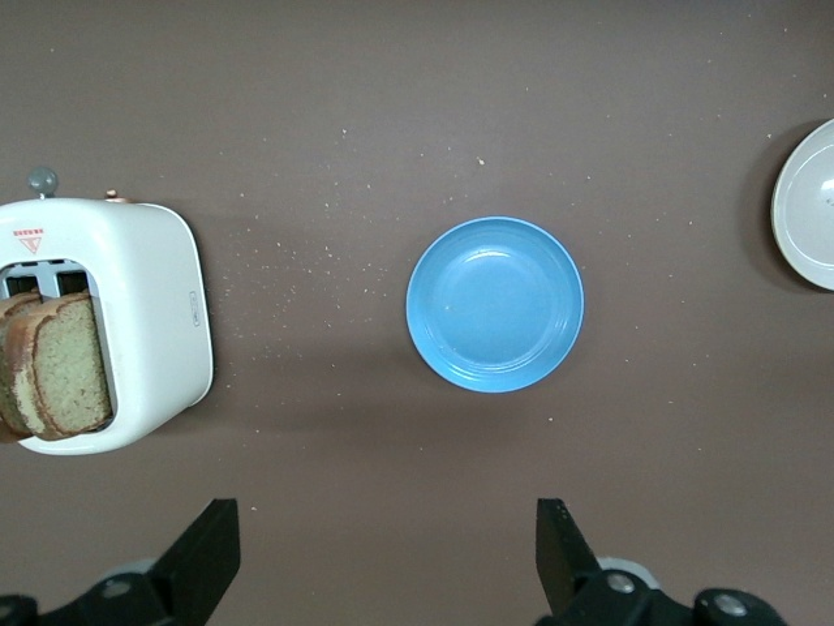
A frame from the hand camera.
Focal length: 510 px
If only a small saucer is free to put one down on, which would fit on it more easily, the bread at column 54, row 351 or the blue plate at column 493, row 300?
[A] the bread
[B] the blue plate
A

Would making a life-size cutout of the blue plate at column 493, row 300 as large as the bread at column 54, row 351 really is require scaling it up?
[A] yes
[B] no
B

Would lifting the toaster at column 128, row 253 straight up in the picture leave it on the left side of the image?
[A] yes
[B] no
A

